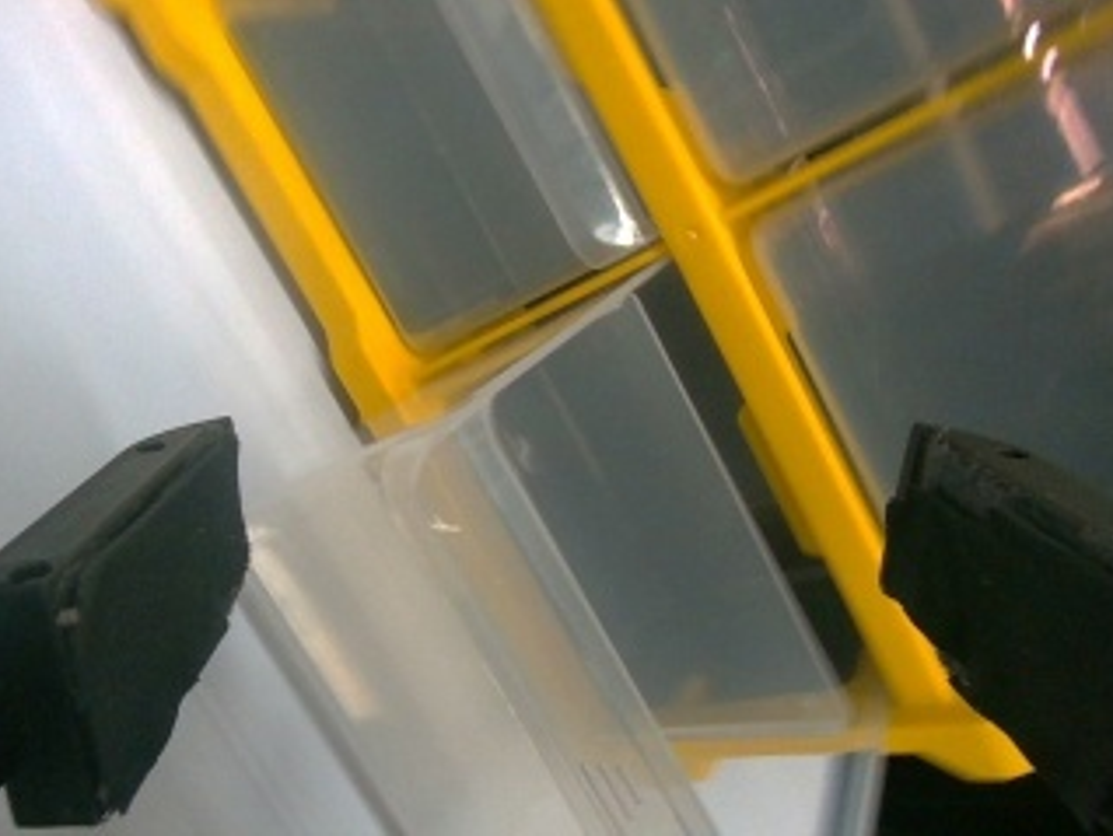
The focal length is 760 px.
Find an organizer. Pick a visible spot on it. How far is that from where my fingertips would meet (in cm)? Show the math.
Where the fingertips would meet: at (545, 459), depth ≈ 11.2 cm
Organizer: at (530, 617), depth ≈ 10.8 cm
Ahead = object depth - fingertip depth = 10.8 - 11.2 = -0.4 cm
Right of the fingertips ≈ -0.2 cm
Down from the fingertips ≈ 2.2 cm
Distance = √(ahead² + right² + down²) = √((-0.4)² + (-0.2)² + 2.2²) = 2.2 cm
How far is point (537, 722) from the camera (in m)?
0.111
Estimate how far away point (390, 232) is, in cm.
20.2
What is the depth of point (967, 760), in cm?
16.5
